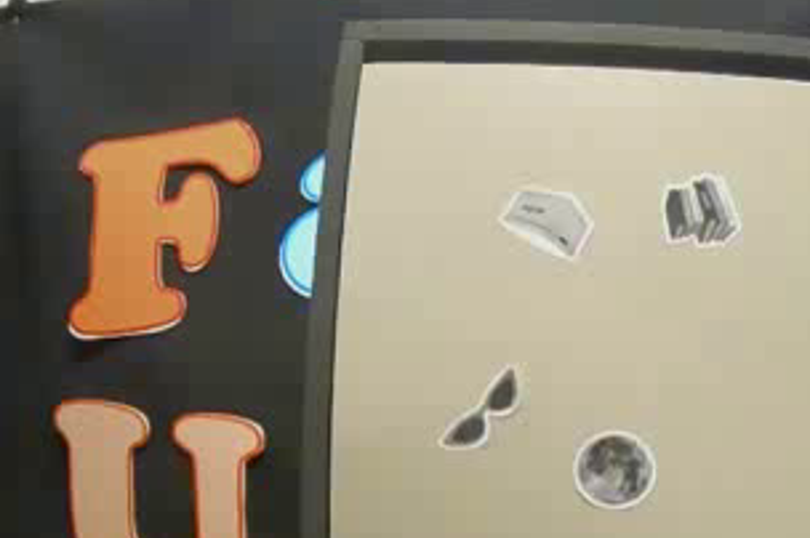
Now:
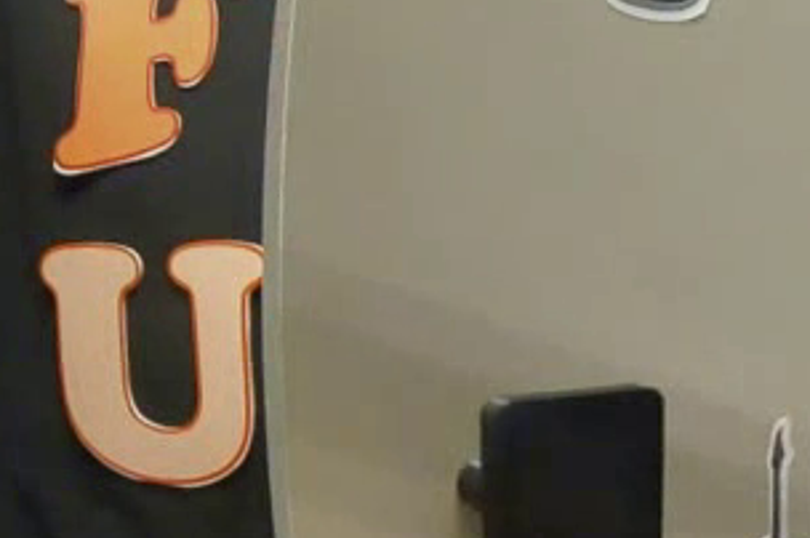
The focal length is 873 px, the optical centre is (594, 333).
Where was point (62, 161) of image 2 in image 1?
[77, 325]
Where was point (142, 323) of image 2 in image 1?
[147, 476]
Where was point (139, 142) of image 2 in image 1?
[147, 317]
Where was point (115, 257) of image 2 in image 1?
[125, 416]
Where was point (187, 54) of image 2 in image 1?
[191, 239]
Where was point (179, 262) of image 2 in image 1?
[183, 428]
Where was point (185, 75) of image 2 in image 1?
[189, 259]
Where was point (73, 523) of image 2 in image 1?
out of view
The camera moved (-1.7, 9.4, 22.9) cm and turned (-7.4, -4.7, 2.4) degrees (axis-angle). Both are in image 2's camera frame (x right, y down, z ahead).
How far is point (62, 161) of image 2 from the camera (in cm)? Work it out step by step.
Same point in image 1: (77, 325)
Lens distortion: too large to triangulate
Depth ≈ 79.1 cm
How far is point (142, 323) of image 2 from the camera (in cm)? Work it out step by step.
Same point in image 1: (147, 476)
Lens distortion: too large to triangulate
Depth ≈ 78.4 cm
